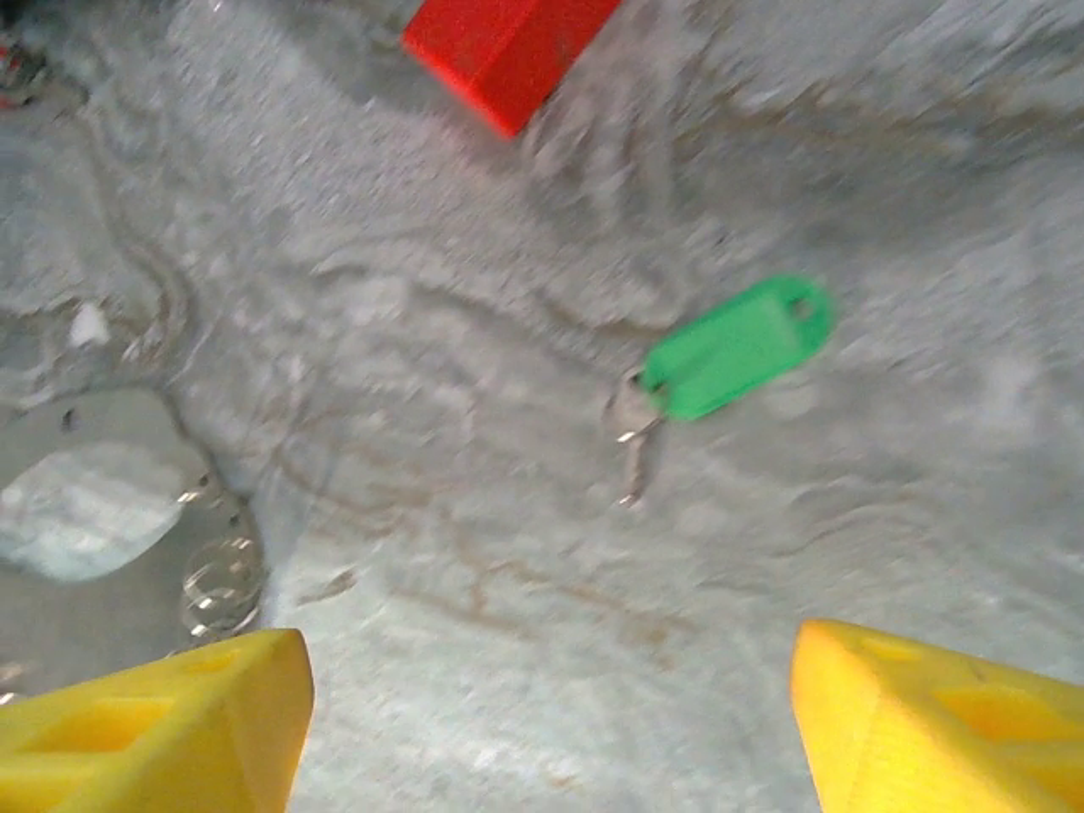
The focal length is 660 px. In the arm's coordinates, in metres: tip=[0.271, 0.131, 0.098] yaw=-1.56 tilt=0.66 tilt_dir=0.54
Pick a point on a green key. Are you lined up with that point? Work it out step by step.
Green key: at (735, 348)
Going straight down, the gripper lands at: (670, 578)
Gap right in the picture ≈ 0.021 m
Gap up in the picture ≈ 0.058 m
Picture right, in the arm's axes = (cos(yaw), sin(yaw)) = (cos(-1.56), sin(-1.56)) = (0.011, -1.000)
Picture up, in the arm's axes = (-sin(yaw), cos(yaw)) = (1.000, 0.011)
Move = gap right × picture right + gap up × picture up = 0.021 × (0.011, -1.000) + 0.058 × (1.000, 0.011) = (0.058, -0.020) m
Goal = tip + move = (0.271, 0.131) + (0.058, -0.020) = (0.329, 0.111) m
Length of the move = √(0.058² + (-0.020)²) = 0.061 m
Lined up (within 0.02 m)? 0.061 ≥ 0.02, so no
